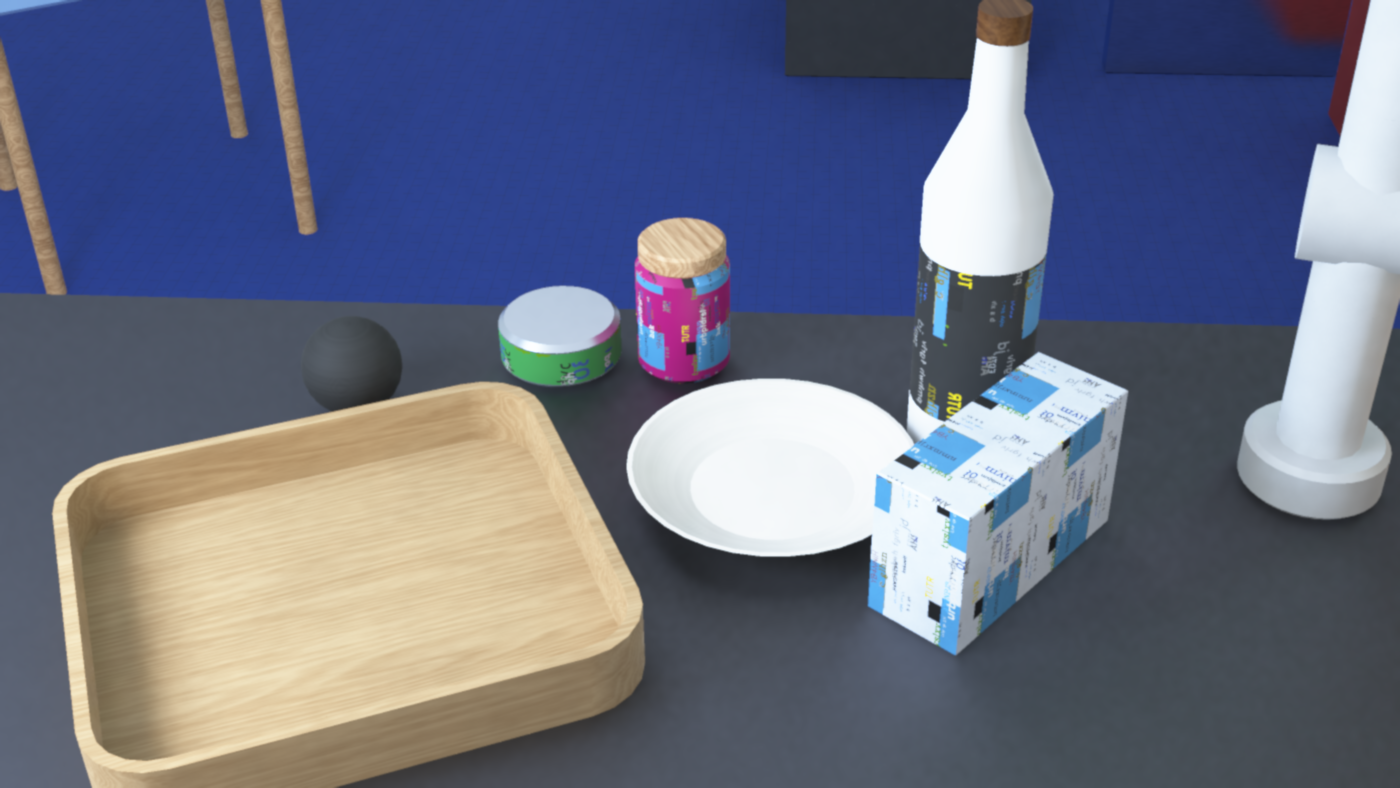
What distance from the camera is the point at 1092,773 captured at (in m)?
0.888

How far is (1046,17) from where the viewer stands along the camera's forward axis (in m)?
3.303

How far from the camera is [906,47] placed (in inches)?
119.86

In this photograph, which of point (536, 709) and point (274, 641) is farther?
point (274, 641)

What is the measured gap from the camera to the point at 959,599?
36.88 inches

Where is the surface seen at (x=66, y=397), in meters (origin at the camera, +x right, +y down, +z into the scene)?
(-0.436, 0.002, 1.180)

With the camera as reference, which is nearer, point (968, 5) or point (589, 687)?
point (589, 687)

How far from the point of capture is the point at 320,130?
293.7 cm

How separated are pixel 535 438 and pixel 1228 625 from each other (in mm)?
436

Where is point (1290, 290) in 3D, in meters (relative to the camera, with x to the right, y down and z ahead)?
(0.852, -0.149, 2.472)

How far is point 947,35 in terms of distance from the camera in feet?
9.929

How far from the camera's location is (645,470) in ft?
3.519

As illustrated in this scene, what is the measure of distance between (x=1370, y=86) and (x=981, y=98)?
0.682 feet

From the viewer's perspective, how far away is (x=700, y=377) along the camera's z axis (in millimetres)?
1177

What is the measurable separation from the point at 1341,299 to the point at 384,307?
0.667 m

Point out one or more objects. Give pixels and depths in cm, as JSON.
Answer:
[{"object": "ball", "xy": [351, 363], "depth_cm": 111.5}, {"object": "jar", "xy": [683, 300], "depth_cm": 113.9}]

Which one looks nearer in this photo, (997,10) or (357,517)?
(997,10)

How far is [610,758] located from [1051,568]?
295 mm
